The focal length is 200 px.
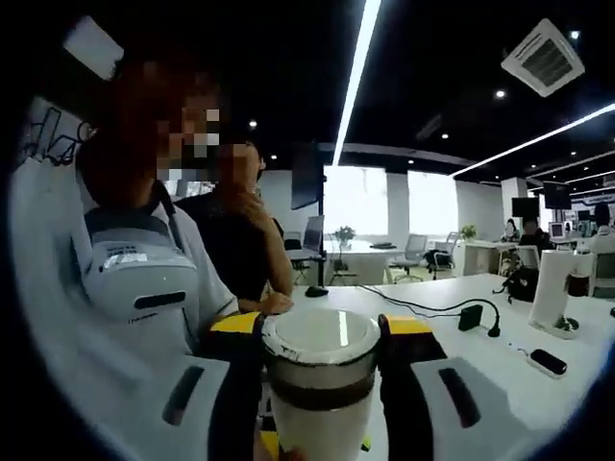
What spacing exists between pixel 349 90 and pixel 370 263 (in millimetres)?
2471

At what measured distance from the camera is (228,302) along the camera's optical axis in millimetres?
428

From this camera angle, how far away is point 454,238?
2.824 meters

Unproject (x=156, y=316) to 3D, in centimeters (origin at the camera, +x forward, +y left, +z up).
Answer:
(20.8, 24.6, -13.8)

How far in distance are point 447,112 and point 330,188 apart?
3.269 metres

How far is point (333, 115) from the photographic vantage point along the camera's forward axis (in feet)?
10.439

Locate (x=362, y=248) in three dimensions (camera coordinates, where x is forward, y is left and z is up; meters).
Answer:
(2.821, -0.624, -0.328)

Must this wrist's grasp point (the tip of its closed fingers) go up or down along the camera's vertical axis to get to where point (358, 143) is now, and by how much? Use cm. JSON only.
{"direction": "up", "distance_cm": 192.0}

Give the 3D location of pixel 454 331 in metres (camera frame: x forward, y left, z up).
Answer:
(0.395, -0.360, -0.285)

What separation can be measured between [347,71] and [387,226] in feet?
12.313

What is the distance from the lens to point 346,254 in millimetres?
2505

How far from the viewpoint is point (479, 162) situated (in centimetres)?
378.2

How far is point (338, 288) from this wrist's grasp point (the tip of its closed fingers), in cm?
81.4

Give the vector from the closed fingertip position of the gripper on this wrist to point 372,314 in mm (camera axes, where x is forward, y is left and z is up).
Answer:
(460, -160, -231)

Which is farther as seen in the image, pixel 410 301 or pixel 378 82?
pixel 378 82

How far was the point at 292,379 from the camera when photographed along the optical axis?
68 millimetres

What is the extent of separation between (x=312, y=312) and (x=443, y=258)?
3180 mm

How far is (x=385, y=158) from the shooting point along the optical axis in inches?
198.44

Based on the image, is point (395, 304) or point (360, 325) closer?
point (360, 325)

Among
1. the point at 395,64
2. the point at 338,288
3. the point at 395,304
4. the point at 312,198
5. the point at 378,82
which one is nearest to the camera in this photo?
the point at 395,304

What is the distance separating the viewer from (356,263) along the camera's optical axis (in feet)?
10.187

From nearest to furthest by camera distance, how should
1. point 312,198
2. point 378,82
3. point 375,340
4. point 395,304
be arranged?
point 375,340
point 395,304
point 312,198
point 378,82

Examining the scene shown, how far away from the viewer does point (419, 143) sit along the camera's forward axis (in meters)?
3.901

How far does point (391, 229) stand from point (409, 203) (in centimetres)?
88.4

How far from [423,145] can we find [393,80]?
2258 mm

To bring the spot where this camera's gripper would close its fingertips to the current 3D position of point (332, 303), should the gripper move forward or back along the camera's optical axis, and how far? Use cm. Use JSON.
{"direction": "forward", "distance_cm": 57.4}
